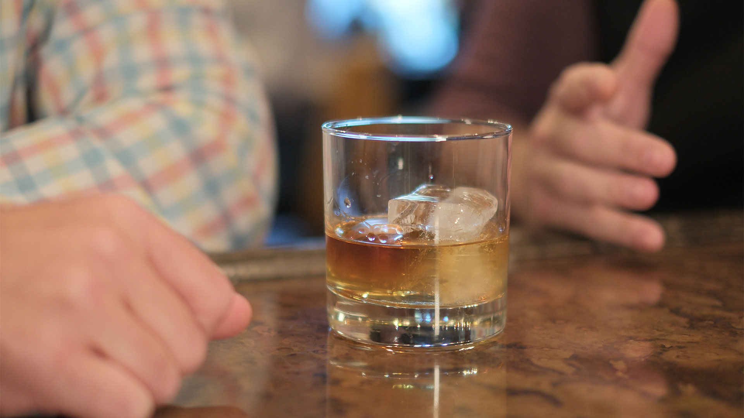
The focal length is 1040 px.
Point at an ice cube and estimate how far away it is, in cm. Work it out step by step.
Position in the image: (461, 215)
Edges: (431, 231), (495, 197)
Apparent size = √((495 - 431)² + (231 - 197)²) = 72 px
Actual size ≈ 2.9 cm
Depth = focal length × actual size / apparent size = 1040 × 2.9 / 72 = 41.9 cm
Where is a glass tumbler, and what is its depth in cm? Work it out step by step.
Position in the image: (416, 230)
Edges: (414, 118), (418, 346)
Apparent size = √((418 - 414)² + (346 - 118)²) = 228 px
Actual size ≈ 9.4 cm
Depth = focal length × actual size / apparent size = 1040 × 9.4 / 228 = 42.9 cm
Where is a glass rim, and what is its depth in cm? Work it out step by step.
Position in the image: (414, 120)
Edges: (321, 126), (511, 129)
Apparent size = √((511 - 321)² + (129 - 126)²) = 190 px
Actual size ≈ 8.3 cm
Depth = focal length × actual size / apparent size = 1040 × 8.3 / 190 = 45.4 cm
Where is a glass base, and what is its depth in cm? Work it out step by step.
Position in the image: (414, 322)
Edges: (328, 320), (503, 324)
Apparent size = √((503 - 328)² + (324 - 320)²) = 175 px
Actual size ≈ 7.1 cm
Depth = focal length × actual size / apparent size = 1040 × 7.1 / 175 = 42.2 cm
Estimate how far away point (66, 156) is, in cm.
58.0
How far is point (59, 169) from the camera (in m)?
0.575
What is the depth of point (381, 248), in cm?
41.8
